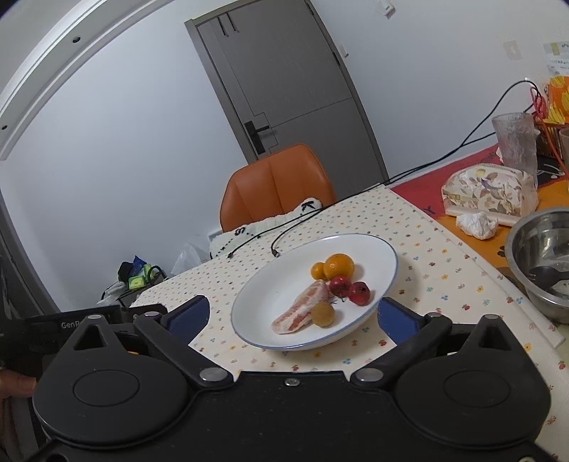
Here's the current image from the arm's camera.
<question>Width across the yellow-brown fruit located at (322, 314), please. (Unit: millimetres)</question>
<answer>Roughly 25 mm.</answer>
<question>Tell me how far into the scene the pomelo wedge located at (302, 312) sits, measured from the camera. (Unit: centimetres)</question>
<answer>Roughly 28.2 cm from the viewpoint.</answer>
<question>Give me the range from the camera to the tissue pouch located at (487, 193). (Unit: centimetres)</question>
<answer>Close to 27.9 cm.</answer>
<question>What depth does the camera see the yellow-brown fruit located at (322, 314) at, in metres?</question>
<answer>Somewhere near 0.264 m.</answer>
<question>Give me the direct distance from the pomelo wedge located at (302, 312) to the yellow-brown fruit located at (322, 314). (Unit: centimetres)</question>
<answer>I'd say 2.7 cm.</answer>
